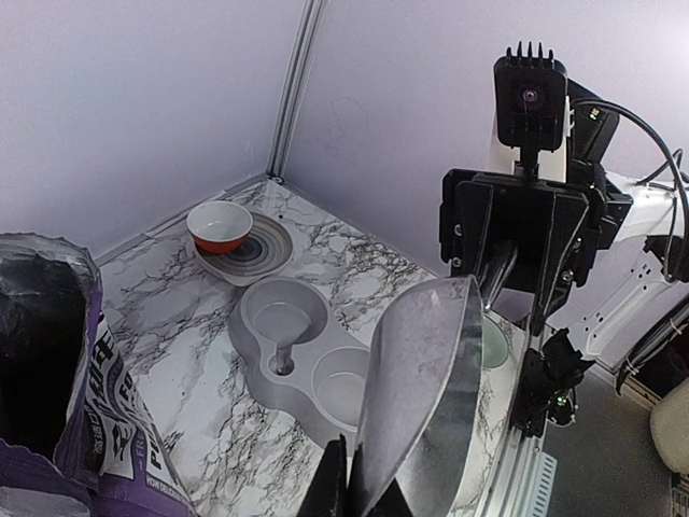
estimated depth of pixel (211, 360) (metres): 0.480
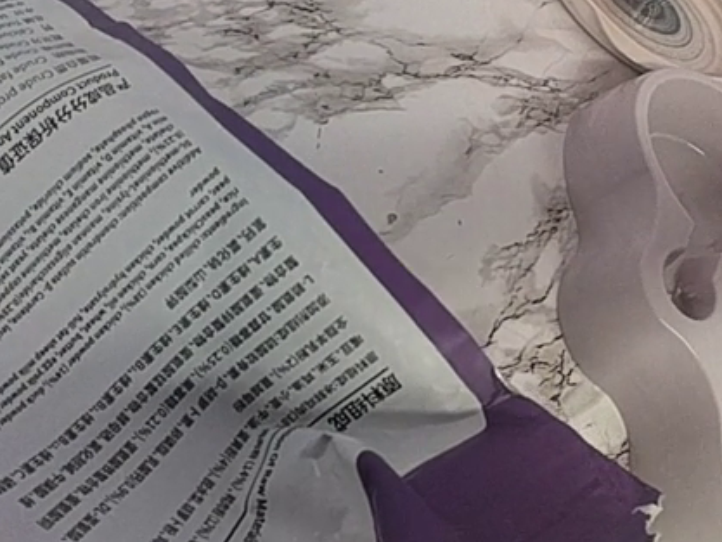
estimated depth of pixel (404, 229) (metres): 0.270
